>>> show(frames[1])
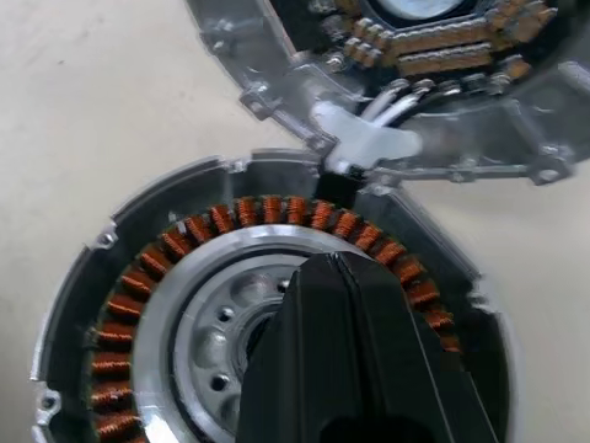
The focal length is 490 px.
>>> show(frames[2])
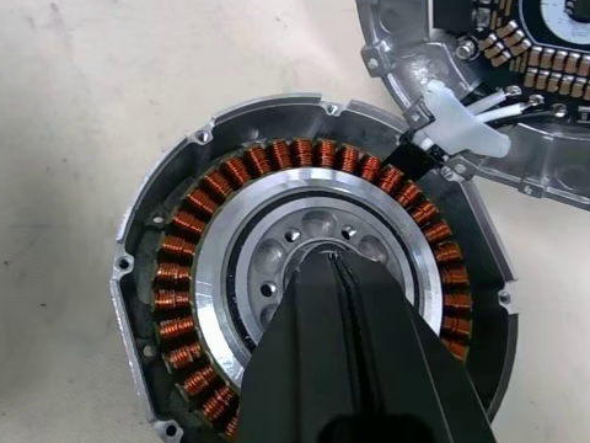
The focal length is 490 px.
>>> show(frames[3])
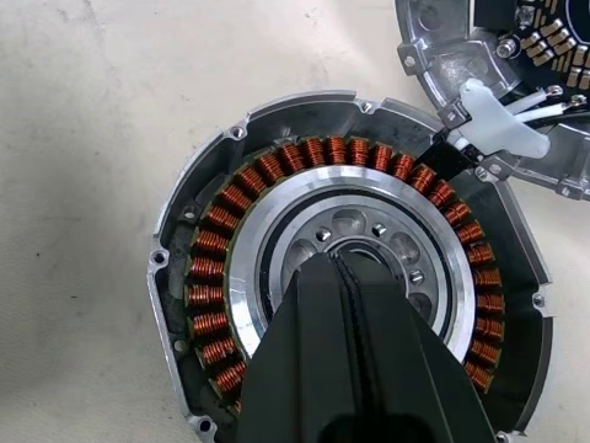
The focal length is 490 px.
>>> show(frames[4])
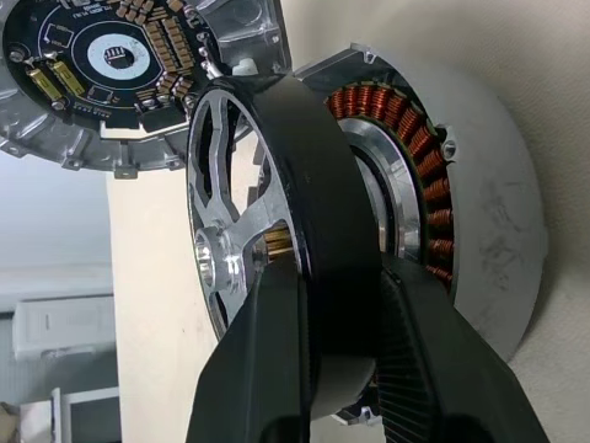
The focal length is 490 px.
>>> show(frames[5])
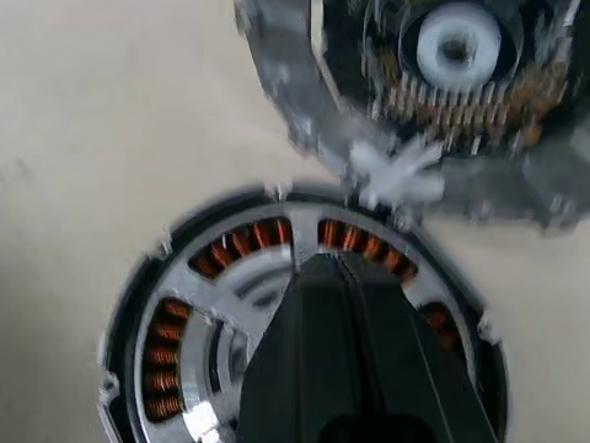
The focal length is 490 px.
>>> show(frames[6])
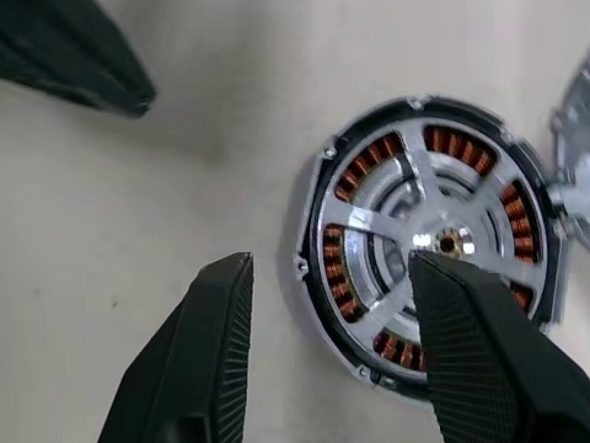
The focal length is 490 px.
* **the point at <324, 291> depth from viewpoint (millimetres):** 142
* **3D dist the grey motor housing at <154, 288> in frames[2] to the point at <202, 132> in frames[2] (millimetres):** 38
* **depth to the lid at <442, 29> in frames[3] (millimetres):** 113
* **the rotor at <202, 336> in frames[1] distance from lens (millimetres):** 102
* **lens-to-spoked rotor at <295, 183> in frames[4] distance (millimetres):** 83
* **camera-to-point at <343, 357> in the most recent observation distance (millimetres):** 142
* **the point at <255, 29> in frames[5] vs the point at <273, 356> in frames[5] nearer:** point at <273, 356> in frames[5]
